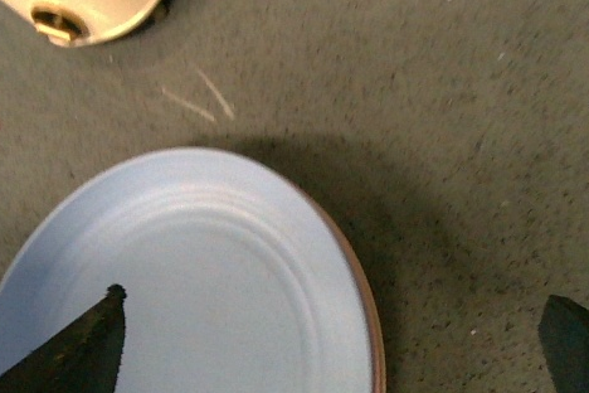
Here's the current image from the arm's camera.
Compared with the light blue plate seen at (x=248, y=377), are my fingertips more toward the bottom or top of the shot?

The fingertips are nearer the top of the shot than the light blue plate seen at (x=248, y=377).

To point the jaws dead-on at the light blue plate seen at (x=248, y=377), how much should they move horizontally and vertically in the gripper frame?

2.6 centimeters to the left and 12.2 centimeters down, then it's aligned.

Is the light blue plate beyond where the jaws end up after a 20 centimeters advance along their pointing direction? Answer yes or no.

no

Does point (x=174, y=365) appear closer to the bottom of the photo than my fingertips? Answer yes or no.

Yes.

